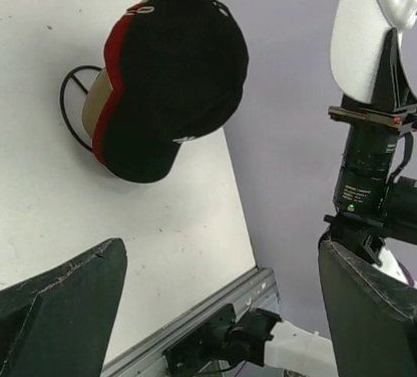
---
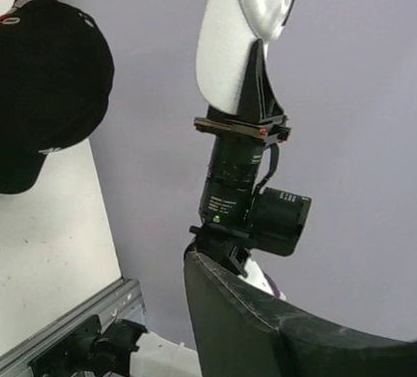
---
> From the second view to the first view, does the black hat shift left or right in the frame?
Right
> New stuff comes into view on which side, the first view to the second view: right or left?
Right
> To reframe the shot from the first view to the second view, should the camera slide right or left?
Right
